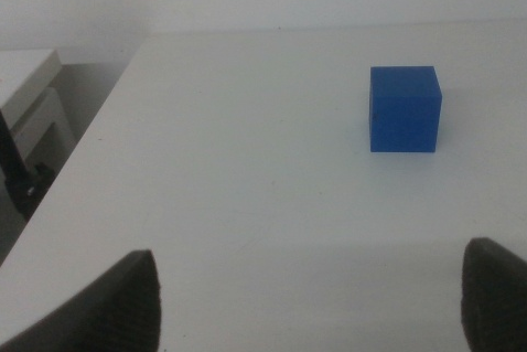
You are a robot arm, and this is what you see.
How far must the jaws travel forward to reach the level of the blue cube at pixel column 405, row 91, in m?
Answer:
For the fingertips to be even with the blue cube at pixel column 405, row 91, the arm must advance 0.247 m.
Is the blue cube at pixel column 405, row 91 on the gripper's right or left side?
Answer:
In this image, the blue cube at pixel column 405, row 91 sits on the gripper's right.
